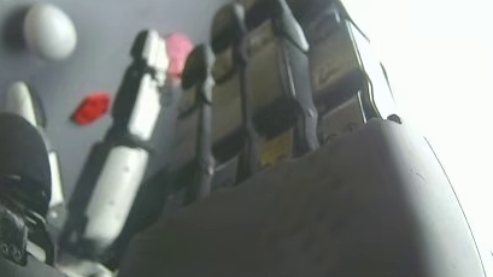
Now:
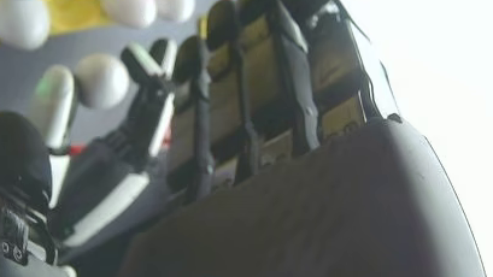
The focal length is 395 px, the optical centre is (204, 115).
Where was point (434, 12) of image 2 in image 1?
out of view
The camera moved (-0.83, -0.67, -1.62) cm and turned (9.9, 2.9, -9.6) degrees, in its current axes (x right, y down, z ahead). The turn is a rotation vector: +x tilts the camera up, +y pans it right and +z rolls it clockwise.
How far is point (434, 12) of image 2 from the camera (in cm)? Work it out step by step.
Same point in image 1: out of view, so can't triangulate
Depth ≈ 40.5 cm
